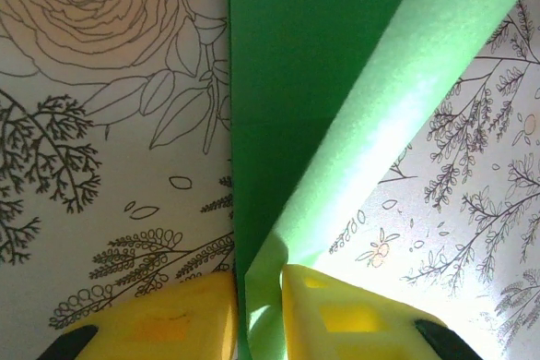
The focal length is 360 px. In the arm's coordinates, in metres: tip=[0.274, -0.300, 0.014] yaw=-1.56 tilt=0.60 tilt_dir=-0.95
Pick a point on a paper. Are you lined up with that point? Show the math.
Paper: at (90, 165)
Spot straight below the gripper: (255, 283)
Gap right in the picture ~ -0.038 m
Gap up in the picture ~ 0.034 m
Picture right, in the arm's axes = (cos(yaw), sin(yaw)) = (cos(-1.56), sin(-1.56)) = (0.011, -1.000)
Picture up, in the arm's axes = (-sin(yaw), cos(yaw)) = (1.000, 0.011)
Move = gap right * picture right + gap up * picture up = -0.038 * (0.011, -1.000) + 0.034 * (1.000, 0.011) = (0.034, 0.038) m
New position = tip + move = (0.274, -0.300) + (0.034, 0.038) = (0.308, -0.262) m
Distance to move = sqrt(0.034**2 + 0.038**2) = 0.051 m
Lined up (within 0.02 m)? 0.051 >= 0.02, so no
